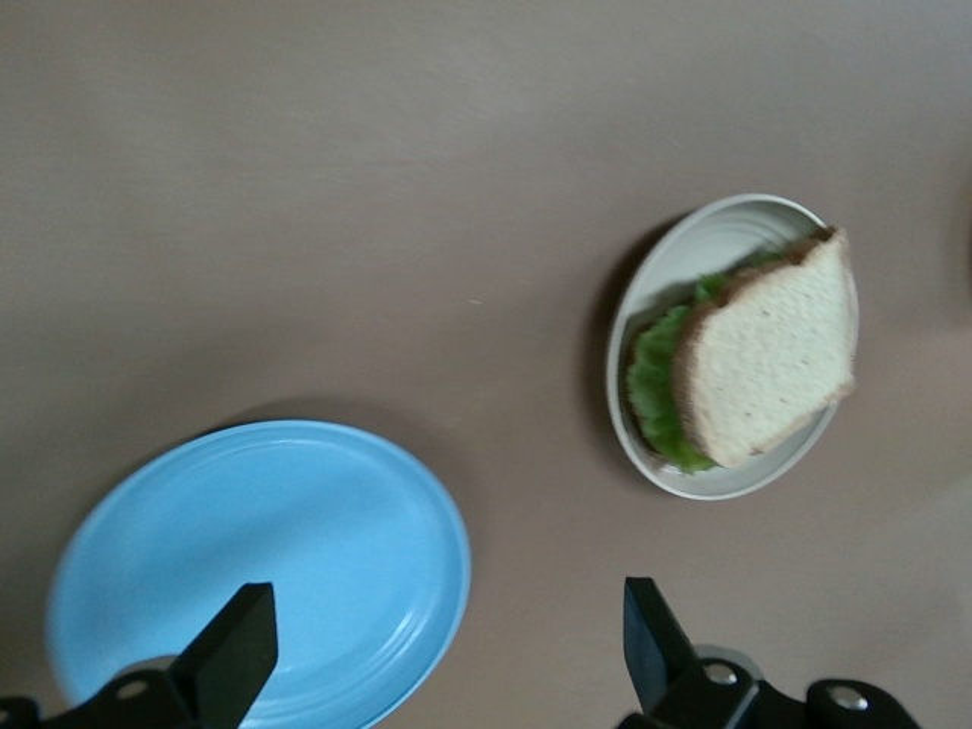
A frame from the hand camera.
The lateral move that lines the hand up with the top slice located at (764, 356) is 0.176 meters right.
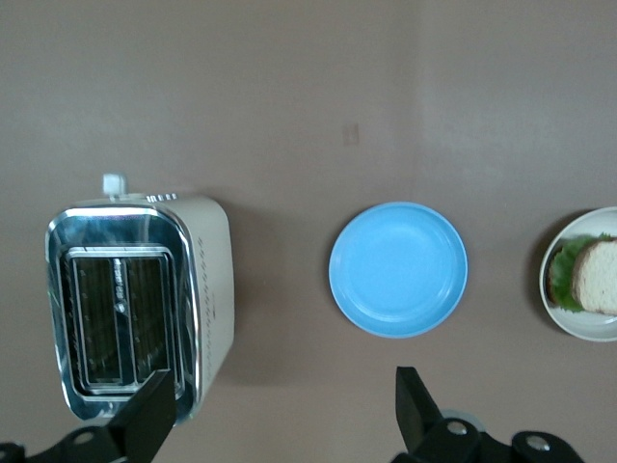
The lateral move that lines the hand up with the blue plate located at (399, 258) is 0.138 meters right.
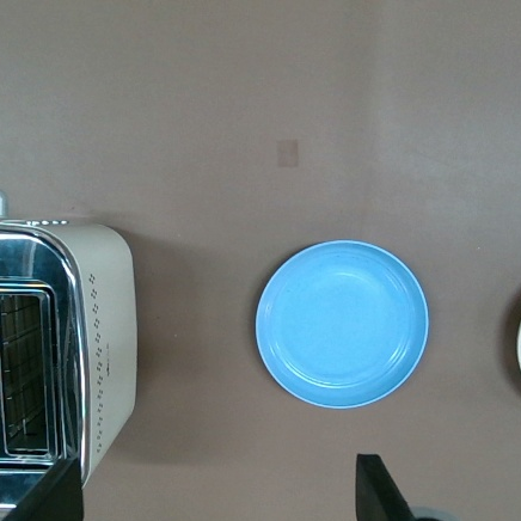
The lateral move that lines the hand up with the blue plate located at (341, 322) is 0.116 meters right.
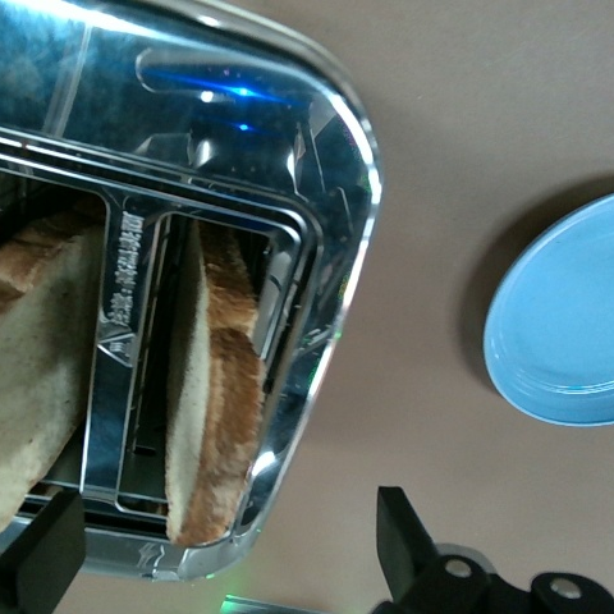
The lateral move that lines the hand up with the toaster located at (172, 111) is 0.015 meters left.
